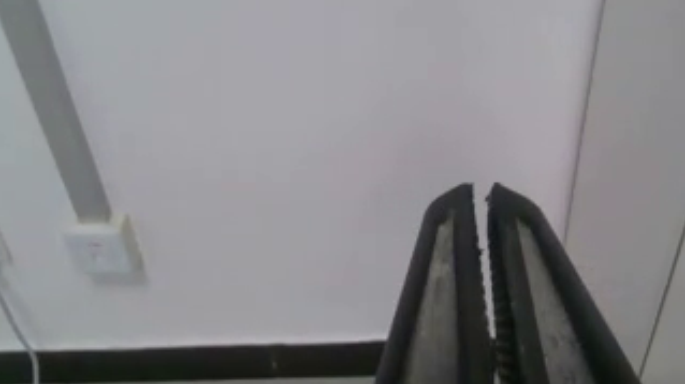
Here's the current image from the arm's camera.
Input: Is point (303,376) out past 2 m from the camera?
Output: No
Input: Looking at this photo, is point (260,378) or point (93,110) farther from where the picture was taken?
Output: Point (260,378)
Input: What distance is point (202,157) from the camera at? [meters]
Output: About 0.683 m
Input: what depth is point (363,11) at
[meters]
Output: About 0.602 m
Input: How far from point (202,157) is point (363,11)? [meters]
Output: About 0.208 m
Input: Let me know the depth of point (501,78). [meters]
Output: About 0.626 m
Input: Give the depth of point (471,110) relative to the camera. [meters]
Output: About 0.645 m
